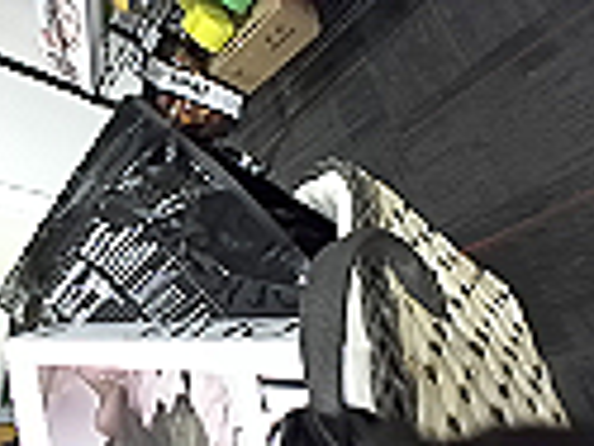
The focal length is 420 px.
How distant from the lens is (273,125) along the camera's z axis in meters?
1.459

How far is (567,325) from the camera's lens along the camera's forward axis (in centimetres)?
75.5

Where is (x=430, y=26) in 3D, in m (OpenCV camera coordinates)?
(0.331, -0.495, 1.077)

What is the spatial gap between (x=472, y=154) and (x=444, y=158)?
0.063 metres

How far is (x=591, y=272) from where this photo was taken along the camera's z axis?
0.751m

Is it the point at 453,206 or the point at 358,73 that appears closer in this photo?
the point at 453,206

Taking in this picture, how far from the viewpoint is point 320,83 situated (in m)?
1.333

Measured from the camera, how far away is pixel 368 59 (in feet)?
3.954

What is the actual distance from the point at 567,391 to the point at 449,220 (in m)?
0.376

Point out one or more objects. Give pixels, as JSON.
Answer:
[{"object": "handle", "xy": [335, 296]}]

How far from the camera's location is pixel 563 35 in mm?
858

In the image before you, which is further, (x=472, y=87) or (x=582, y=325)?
(x=472, y=87)

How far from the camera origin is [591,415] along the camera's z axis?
707 mm

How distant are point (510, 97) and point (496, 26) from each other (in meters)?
0.179

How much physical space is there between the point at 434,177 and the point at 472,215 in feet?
0.423

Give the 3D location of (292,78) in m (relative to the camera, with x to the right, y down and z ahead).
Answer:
(-0.019, -0.500, 1.440)

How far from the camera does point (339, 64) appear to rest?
1.289 m

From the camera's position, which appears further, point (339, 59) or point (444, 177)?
point (339, 59)
